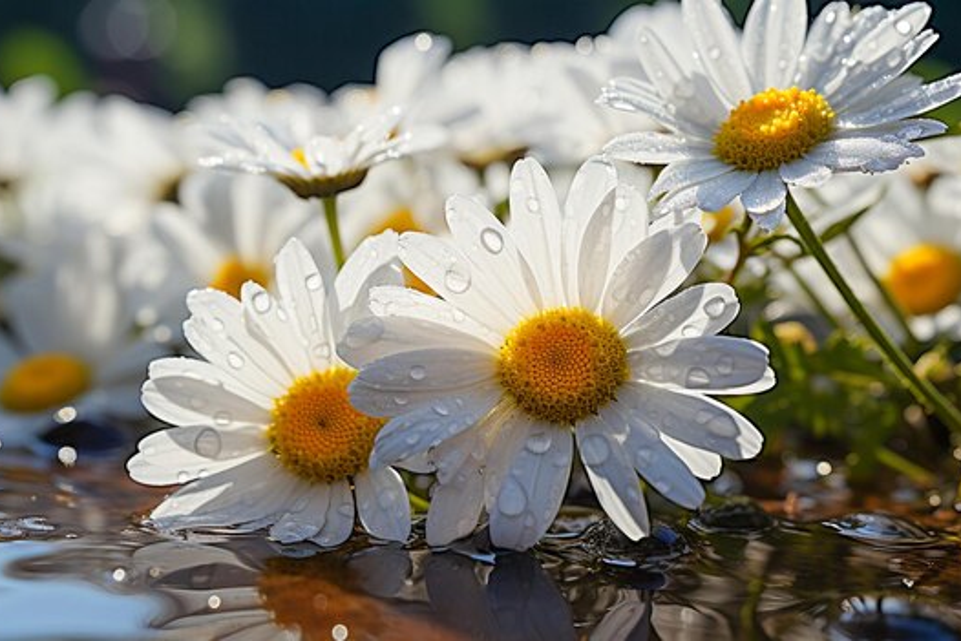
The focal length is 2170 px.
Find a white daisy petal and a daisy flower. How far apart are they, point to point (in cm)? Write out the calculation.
White daisy petal: pixel (538, 227), depth ≈ 26.2 cm
Daisy flower: pixel (556, 360), depth ≈ 25.9 cm
Offset in the image plane ≈ 1.6 cm
Depth offset = 26.2 - 25.9 = 0.3 cm
Total distance = √(offset in the image plane² + depth offset²) = √(1.6² + 0.3²) = 1.6 cm
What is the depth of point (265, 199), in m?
0.377
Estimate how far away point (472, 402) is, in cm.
25.8
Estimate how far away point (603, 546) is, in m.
0.268
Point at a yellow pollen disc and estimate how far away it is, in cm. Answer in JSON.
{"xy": [563, 364], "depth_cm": 25.8}
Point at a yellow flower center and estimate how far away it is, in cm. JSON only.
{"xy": [773, 128], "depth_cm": 26.7}
